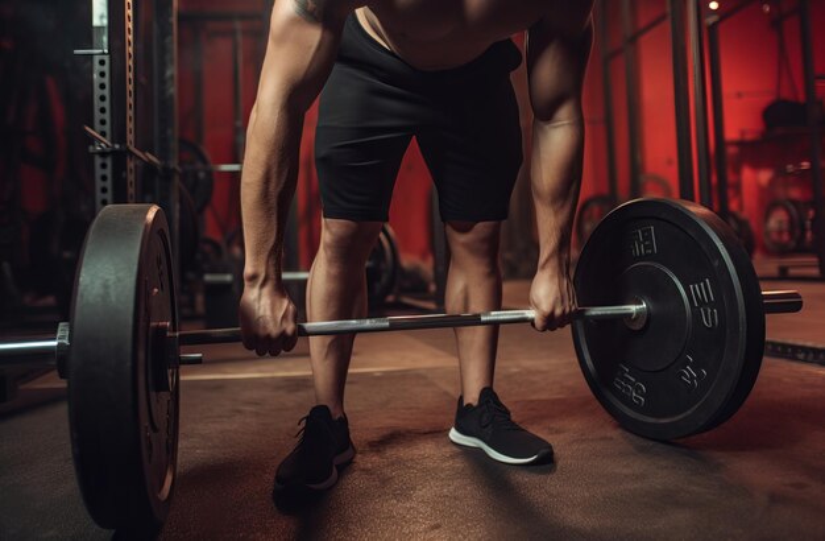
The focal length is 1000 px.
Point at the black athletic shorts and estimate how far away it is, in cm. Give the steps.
Position in the image: (423, 112)
Edges: (318, 126), (521, 136)
Size in the image = √((521 − 318)² + (136 − 126)²) = 203 px
True size ≈ 36.3 cm
Distance from the camera = focal length × true size / size in the image = 1000 × 36.3 / 203 = 178.8 cm
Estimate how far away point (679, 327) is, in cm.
175.8
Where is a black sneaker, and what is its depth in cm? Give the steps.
Position in the image: (497, 432)
Edges: (457, 411), (550, 461)
Size in the image = √((550 − 457)² + (461 − 411)²) = 106 px
True size ≈ 18.9 cm
Distance from the camera = focal length × true size / size in the image = 1000 × 18.9 / 106 = 178.3 cm
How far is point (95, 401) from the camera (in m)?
1.32
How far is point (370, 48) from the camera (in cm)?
174.7
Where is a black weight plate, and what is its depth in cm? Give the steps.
Position in the image: (124, 371)
Edges: (124, 205), (124, 529)
Size in the image = 529 − 205 = 324 px
True size ≈ 43.6 cm
Distance from the camera = focal length × true size / size in the image = 1000 × 43.6 / 324 = 134.6 cm
